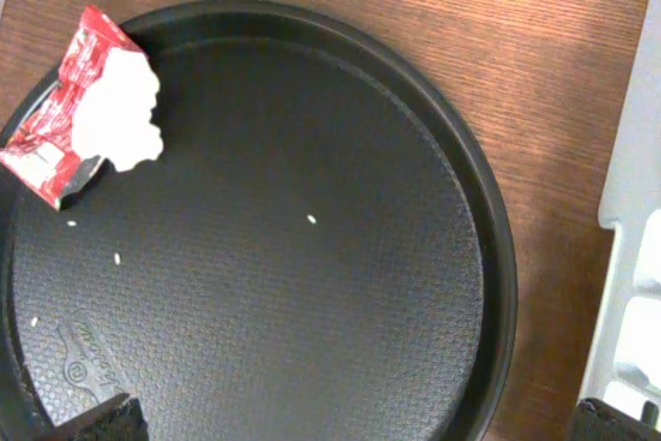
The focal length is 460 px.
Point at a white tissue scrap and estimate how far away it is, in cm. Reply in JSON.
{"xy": [113, 132], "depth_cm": 28.0}
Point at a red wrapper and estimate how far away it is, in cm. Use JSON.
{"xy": [38, 156], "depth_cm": 29.9}
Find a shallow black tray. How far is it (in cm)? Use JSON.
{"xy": [295, 318], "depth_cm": 29.2}
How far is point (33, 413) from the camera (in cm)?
31.6
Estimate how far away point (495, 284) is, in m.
0.27
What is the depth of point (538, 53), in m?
0.28
